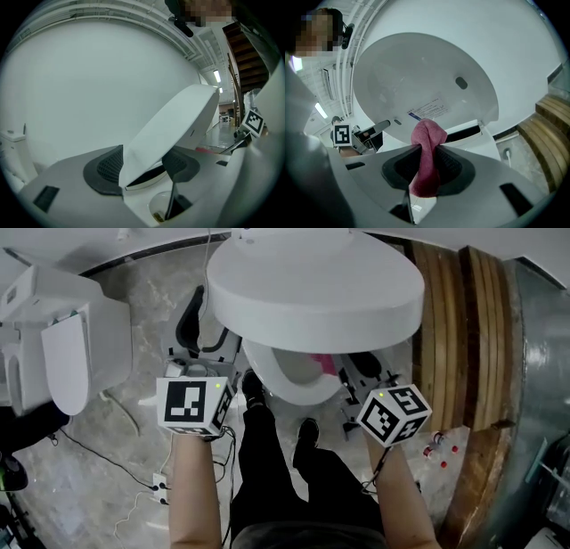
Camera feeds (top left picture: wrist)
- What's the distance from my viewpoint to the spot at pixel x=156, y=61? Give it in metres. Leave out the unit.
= 0.833
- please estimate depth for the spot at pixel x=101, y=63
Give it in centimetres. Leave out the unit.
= 50.7
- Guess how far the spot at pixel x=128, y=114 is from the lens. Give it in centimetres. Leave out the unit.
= 59.8
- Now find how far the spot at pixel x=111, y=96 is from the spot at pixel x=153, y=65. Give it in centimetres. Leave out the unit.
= 69.7
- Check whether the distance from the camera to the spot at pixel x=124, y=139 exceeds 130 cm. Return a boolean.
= false
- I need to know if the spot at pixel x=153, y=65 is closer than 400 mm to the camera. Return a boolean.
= false
